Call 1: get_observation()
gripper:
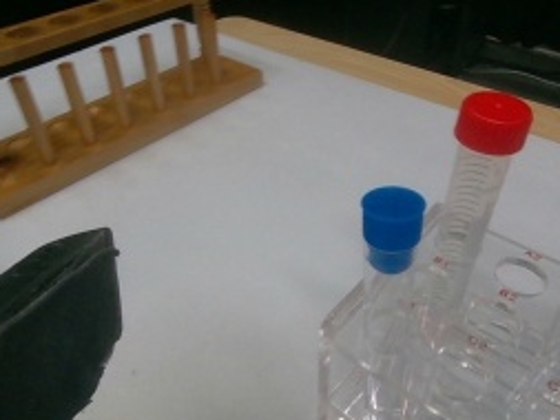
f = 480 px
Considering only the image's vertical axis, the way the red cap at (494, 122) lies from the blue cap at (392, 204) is up.
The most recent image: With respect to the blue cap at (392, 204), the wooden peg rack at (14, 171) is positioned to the left in the frame.
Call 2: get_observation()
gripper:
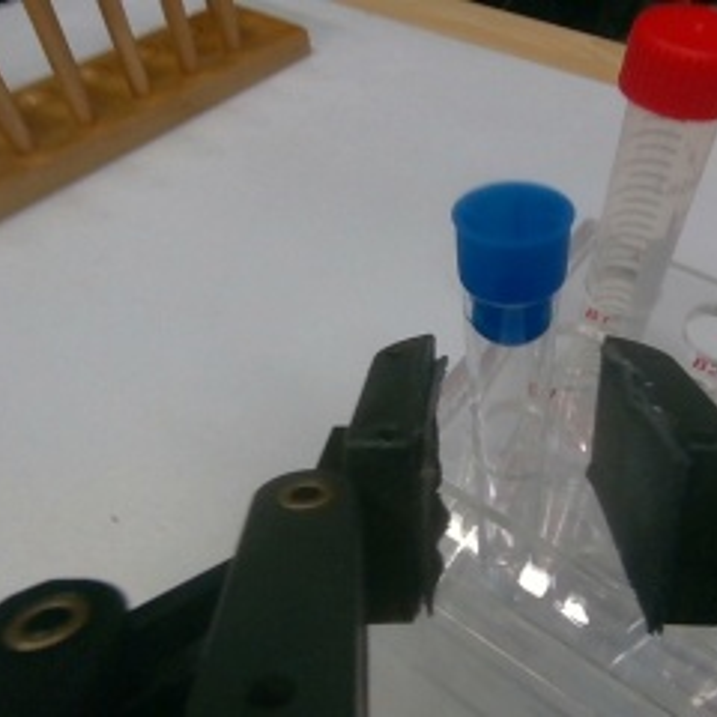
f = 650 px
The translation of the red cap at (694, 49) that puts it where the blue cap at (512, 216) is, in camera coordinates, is 1.2 inches to the left, 1.1 inches down and 0.5 inches back.
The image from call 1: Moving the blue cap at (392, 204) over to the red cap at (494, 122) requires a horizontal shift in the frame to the right.
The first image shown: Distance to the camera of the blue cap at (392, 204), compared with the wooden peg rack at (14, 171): closer.
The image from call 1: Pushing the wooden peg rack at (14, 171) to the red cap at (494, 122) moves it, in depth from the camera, closer
